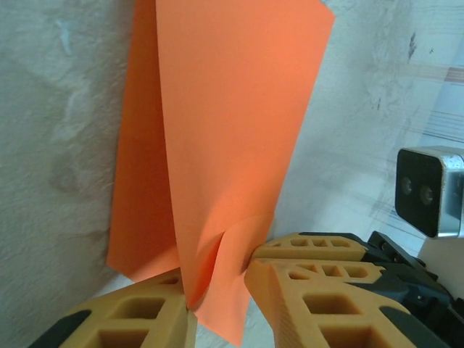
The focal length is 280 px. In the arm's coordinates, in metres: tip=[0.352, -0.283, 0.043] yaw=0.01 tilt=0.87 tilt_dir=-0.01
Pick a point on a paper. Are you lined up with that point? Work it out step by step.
Paper: at (232, 116)
Going straight down, the gripper lands at: (191, 249)
Offset right in the image ≈ 0.027 m
Offset up in the image ≈ 0.044 m
Image right, in the arm's axes = (cos(yaw), sin(yaw)) = (cos(0.01), sin(0.01)) = (1.000, 0.010)
Image up, in the arm's axes = (-sin(yaw), cos(yaw)) = (-0.010, 1.000)
Move = offset right × image right + offset up × image up = 0.027 × (1.000, 0.010) + 0.044 × (-0.010, 1.000) = (0.027, 0.044) m
New position = tip + move = (0.352, -0.283) + (0.027, 0.044) = (0.379, -0.239) m
Length of the move = √(0.027² + 0.044²) = 0.052 m
Lined up (within 0.02 m)? 0.052 ≥ 0.02, so no
